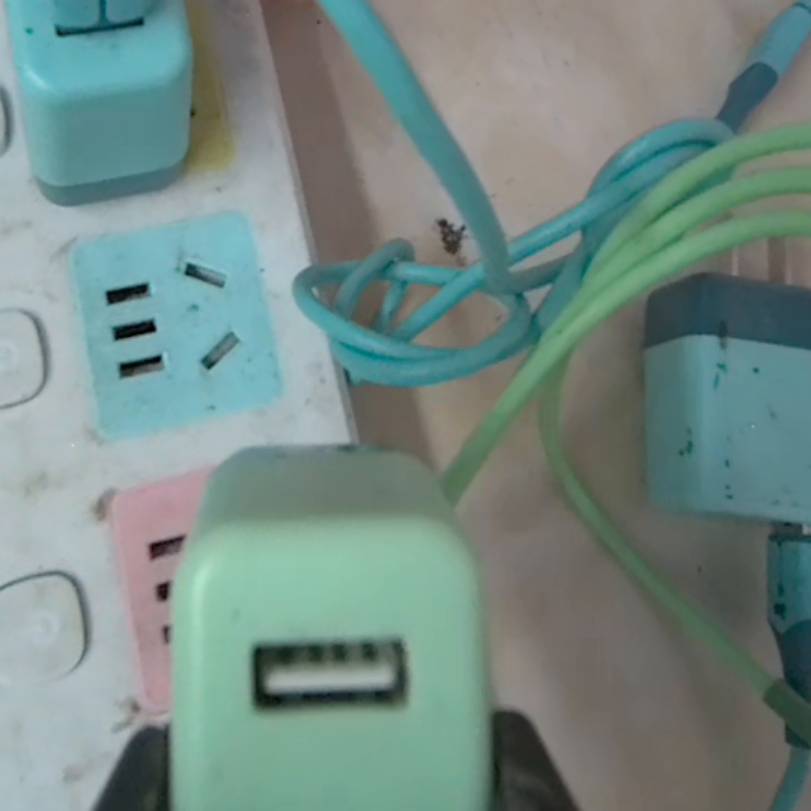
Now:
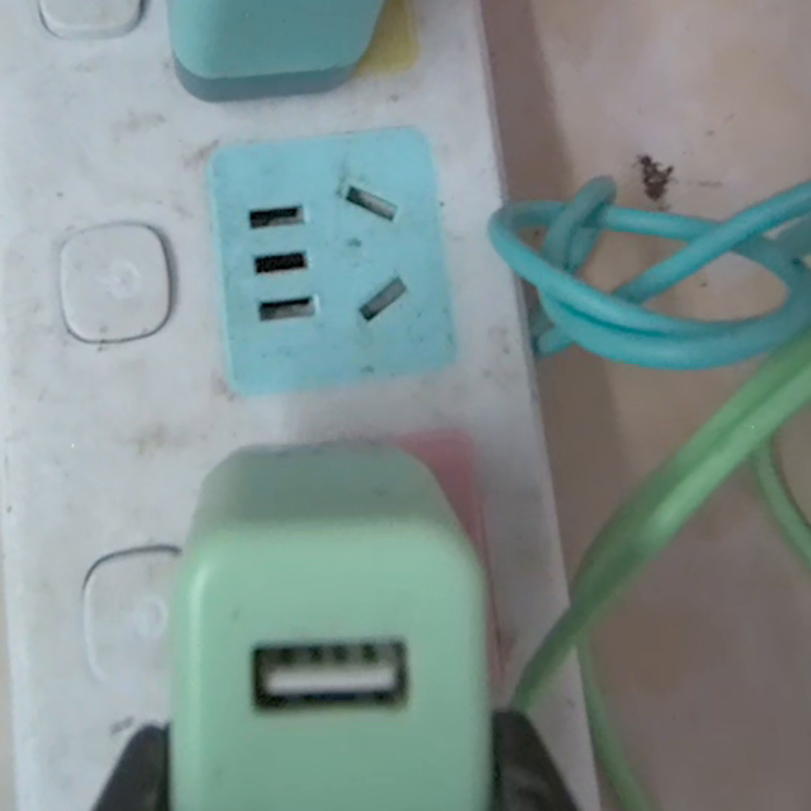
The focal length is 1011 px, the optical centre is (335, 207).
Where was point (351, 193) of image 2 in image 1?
[188, 268]
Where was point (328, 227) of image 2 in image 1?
[172, 298]
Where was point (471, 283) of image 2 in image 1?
[291, 330]
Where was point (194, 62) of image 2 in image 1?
[49, 176]
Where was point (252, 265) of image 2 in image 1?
[110, 334]
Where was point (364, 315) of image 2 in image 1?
[205, 365]
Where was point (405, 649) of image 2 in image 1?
moved
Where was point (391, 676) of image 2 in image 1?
moved
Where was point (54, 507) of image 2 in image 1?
out of view
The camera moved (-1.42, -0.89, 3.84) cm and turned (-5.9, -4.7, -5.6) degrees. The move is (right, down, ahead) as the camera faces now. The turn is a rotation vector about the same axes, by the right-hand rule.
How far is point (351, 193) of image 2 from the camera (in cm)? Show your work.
Match in image 1: (188, 268)
Lens distortion: small
Corrected for the turn = (188, 268) rotated by (5.9, 4.7, 5.6) degrees = (272, 153)
Disparity in x = 272 − 351 = -79 px
Pixels from centre = 272 − 335 = -63 px
Depth = (focal length × move right − pixels from centre × move ahead) ÷ disparity = (1011 × (-1.42) − (-63) × 3.84) ÷ (-79) = (-1435.62 − (-241.92)) ÷ (-79) = -1193.7 ÷ (-79) = 15.1 cm
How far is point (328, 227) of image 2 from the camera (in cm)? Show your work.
Match in image 1: (172, 298)
Lens distortion: small
Corrected for the turn = (172, 298) rotated by (5.9, 4.7, 5.6) degrees = (254, 181)
Disparity in x = 254 − 328 = -74 px
Pixels from centre = 254 − 335 = -81 px
Depth = (focal length × move right − pixels from centre × move ahead) ÷ disparity = (1011 × (-1.42) − (-81) × 3.84) ÷ (-74) = (-1435.62 − (-311.04)) ÷ (-74) = -1124.58 ÷ (-74) = 15.2 cm
